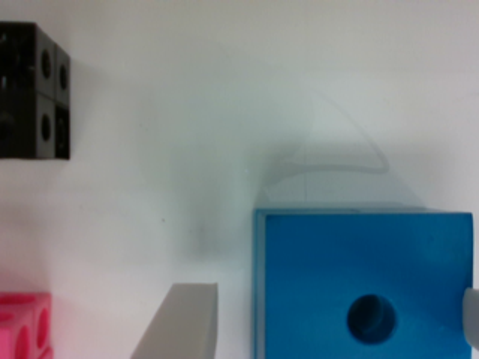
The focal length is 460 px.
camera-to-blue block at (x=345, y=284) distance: 14.8 centimetres
